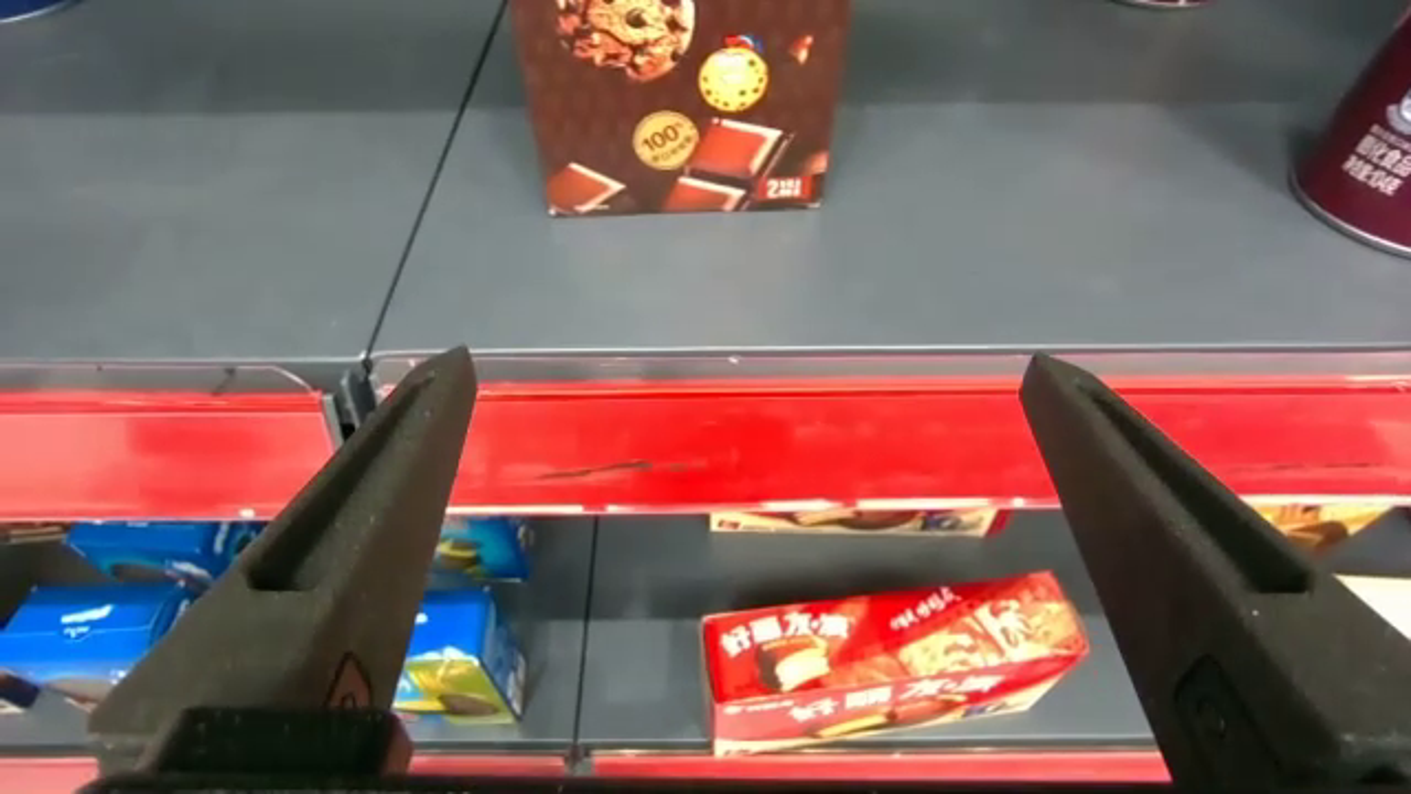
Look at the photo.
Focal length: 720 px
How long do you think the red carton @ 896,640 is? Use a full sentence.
Taking its longest dimension, the red carton @ 896,640 measures about 22.7 cm.
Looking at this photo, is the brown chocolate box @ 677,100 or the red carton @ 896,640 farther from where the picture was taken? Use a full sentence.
In this photo, of the brown chocolate box @ 677,100 and the red carton @ 896,640, the more distant one is the red carton.
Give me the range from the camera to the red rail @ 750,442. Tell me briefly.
The depth at the red rail @ 750,442 is 20.5 cm.
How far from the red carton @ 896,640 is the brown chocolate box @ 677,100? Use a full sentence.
Going straight from the brown chocolate box @ 677,100 to the red carton @ 896,640 covers 35.2 cm.
